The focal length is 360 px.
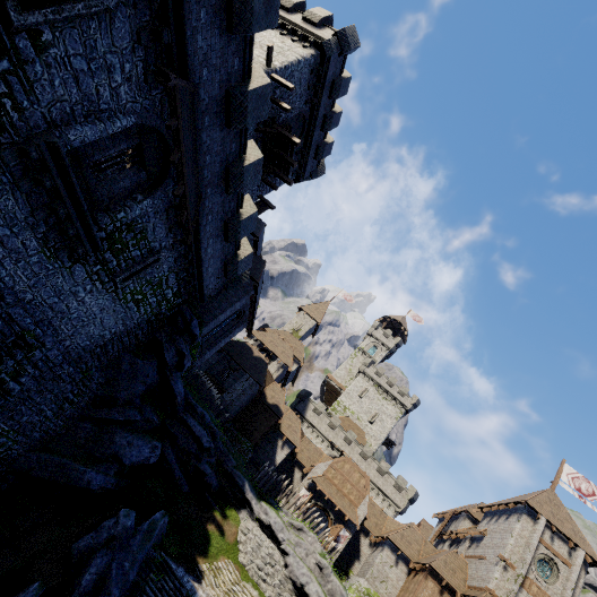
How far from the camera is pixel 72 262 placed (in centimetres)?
1251

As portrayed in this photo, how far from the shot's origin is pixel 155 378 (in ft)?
66.7

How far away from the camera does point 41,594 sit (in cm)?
1348

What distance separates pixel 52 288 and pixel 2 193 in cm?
405

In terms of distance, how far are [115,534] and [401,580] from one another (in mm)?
28330

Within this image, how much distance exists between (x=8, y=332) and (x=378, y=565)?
35168 millimetres

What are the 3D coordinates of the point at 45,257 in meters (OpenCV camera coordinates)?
(-8.34, -1.34, 11.54)

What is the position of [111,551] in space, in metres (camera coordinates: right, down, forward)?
(-8.16, 11.01, 14.78)

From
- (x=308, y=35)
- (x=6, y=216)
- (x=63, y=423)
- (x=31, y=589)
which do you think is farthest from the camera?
(x=308, y=35)

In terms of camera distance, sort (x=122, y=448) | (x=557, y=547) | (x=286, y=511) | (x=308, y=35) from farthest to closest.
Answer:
(x=557, y=547) > (x=286, y=511) > (x=308, y=35) > (x=122, y=448)

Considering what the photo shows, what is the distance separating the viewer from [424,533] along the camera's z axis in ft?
181

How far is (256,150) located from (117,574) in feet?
61.9

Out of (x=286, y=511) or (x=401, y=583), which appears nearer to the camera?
(x=286, y=511)

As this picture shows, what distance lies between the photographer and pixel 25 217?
10252 millimetres

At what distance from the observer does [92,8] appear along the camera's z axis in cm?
849

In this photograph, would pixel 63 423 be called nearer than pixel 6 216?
No

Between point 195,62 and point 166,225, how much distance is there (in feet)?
20.3

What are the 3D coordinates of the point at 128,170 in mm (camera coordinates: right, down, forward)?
(-6135, -4570, 12886)

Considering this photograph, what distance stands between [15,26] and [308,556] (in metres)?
30.5

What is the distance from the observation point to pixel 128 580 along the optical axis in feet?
47.0

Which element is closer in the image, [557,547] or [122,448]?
[122,448]

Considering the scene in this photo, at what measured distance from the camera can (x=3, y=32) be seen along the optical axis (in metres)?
7.60

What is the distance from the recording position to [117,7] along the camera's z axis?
29.5 feet
